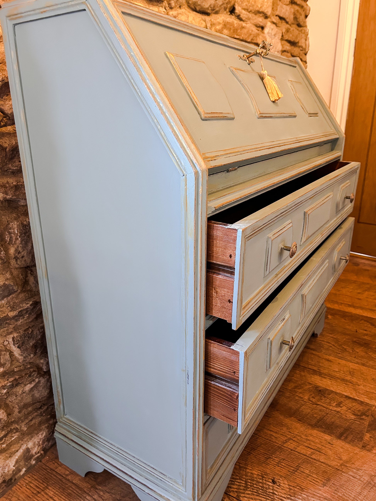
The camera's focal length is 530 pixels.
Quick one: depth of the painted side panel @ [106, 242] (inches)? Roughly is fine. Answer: Estimated at 41 in.
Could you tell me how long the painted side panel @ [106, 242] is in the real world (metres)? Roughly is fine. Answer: I'd put the painted side panel @ [106, 242] at 0.90 m.
